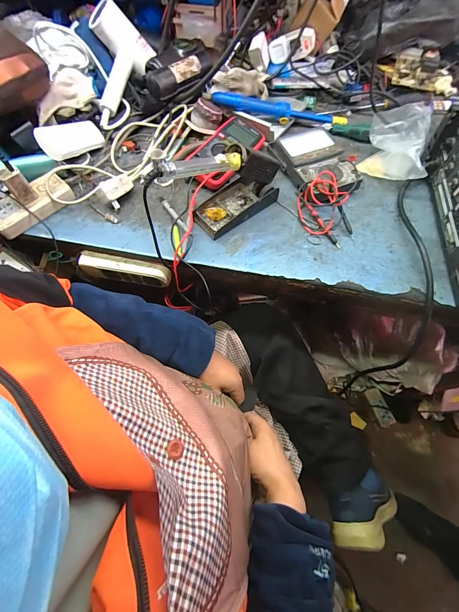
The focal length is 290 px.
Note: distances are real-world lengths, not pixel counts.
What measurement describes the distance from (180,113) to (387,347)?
2.985 feet

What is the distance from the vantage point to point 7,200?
55.0cm

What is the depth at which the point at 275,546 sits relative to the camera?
1.170 ft

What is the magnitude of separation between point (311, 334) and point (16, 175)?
99.5 centimetres

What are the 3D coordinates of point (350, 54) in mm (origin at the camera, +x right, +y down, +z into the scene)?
(289, -598, 698)

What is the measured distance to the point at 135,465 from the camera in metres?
0.199

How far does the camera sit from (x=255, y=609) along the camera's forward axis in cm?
32.6

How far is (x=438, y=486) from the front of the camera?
104.7 centimetres

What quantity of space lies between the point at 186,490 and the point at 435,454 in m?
1.252

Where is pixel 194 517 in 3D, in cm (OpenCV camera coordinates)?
(-2.8, 16.7, 23.1)

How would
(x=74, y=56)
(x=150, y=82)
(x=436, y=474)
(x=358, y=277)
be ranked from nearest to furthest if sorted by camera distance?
(x=358, y=277) → (x=150, y=82) → (x=74, y=56) → (x=436, y=474)

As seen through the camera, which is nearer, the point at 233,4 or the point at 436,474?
the point at 233,4

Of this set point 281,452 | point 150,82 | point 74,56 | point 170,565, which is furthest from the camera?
point 74,56

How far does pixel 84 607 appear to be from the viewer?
159mm

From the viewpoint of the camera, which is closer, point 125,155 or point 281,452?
point 281,452

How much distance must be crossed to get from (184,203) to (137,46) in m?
0.413

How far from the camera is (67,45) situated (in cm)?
70.0

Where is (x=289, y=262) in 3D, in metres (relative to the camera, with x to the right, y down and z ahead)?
(0.107, -0.078, 0.525)

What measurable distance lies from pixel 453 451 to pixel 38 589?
1.464 meters

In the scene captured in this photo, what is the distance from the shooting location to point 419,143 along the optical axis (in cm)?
54.0

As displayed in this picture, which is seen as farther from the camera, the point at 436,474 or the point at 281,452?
the point at 436,474

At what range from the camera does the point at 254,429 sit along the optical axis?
1.558ft

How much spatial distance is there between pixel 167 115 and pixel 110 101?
0.147 m
